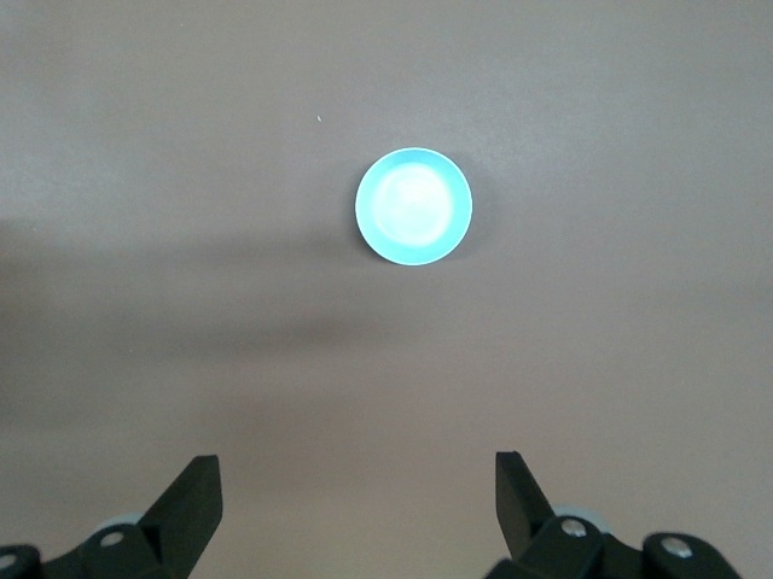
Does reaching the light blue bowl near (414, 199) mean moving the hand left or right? Right
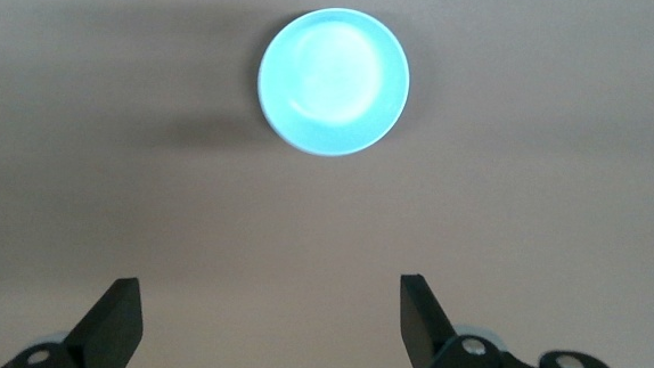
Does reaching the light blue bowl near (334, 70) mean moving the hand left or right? Right
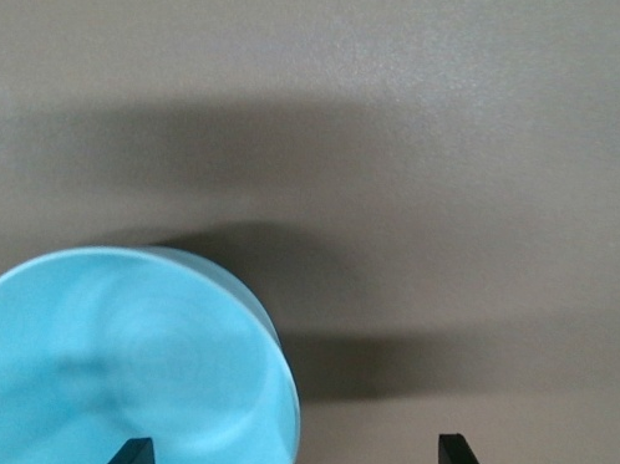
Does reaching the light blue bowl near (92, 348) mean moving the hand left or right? Left
